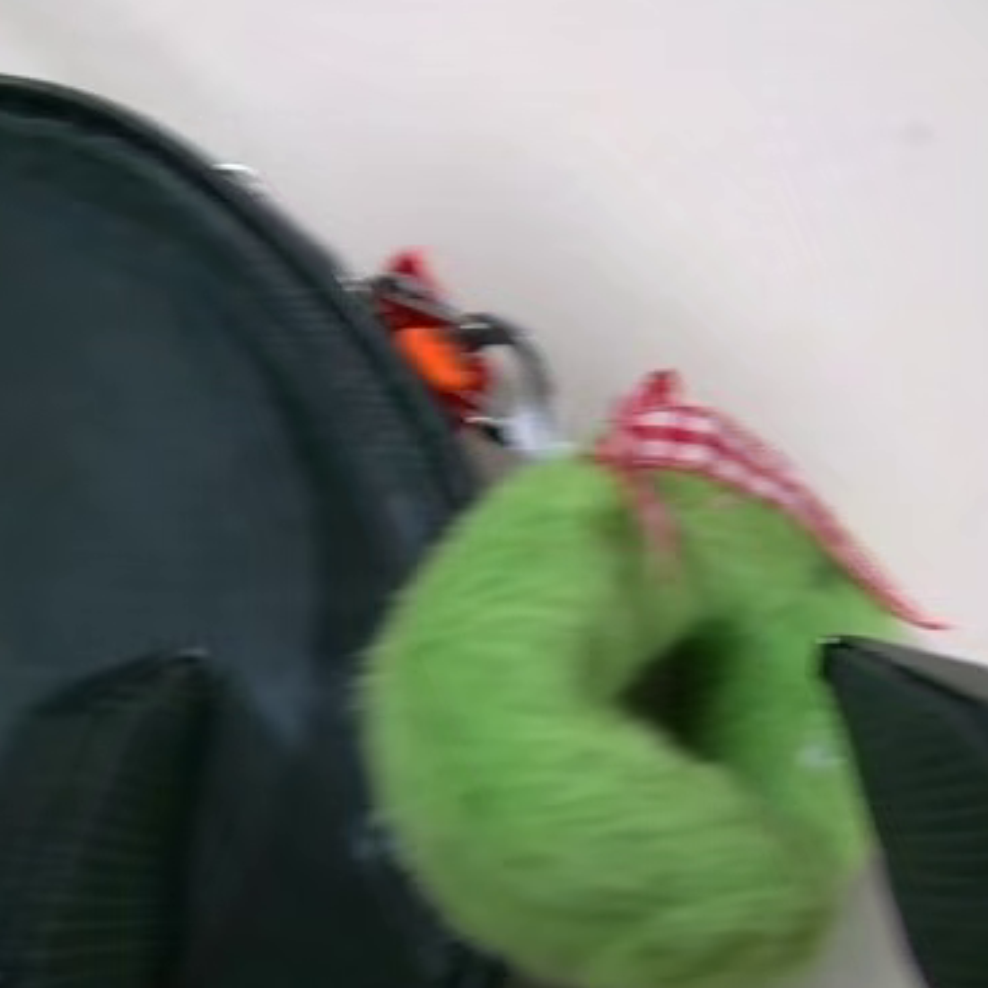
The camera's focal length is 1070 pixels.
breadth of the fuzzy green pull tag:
4.8 centimeters
